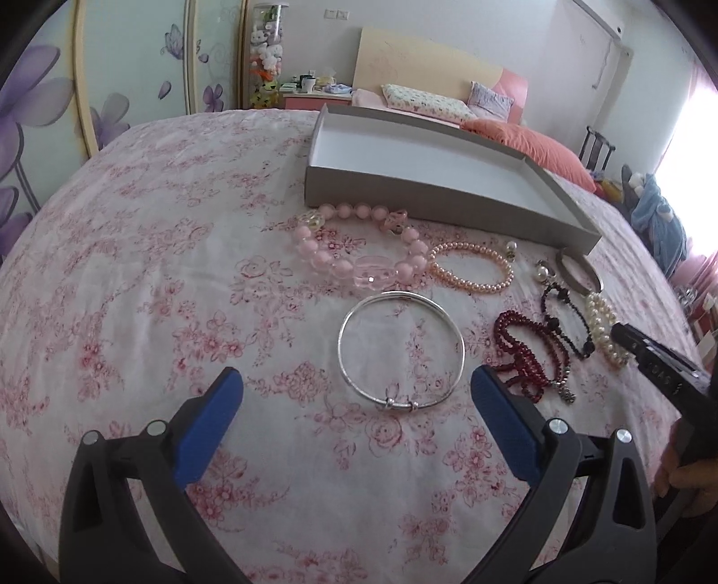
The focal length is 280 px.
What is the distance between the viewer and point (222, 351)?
122 mm

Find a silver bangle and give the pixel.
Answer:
(395, 294)

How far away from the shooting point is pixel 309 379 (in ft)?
0.402

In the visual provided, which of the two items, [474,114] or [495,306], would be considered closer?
[495,306]

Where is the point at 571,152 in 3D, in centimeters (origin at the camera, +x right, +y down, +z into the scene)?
(121.5, -79.6, 105.5)

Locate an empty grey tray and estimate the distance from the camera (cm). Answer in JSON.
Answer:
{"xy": [404, 197], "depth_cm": 19.5}

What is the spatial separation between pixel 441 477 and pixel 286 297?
0.122 m

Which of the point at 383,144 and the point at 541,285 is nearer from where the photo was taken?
the point at 541,285

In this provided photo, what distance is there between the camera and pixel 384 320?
0.493ft

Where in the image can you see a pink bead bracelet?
(314, 256)

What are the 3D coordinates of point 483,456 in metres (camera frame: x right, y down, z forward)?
(0.062, 0.080, 0.108)

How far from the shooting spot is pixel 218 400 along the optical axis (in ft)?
0.279

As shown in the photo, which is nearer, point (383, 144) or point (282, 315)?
point (282, 315)

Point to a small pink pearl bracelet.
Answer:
(471, 283)

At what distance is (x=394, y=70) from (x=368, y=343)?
7.306 feet

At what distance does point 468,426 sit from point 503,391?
0.046 metres

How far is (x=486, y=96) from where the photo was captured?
1.587 metres

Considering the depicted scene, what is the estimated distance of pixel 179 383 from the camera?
107 mm

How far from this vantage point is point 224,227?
0.573ft

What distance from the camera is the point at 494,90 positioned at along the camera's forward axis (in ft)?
5.298

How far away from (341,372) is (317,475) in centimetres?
5.0
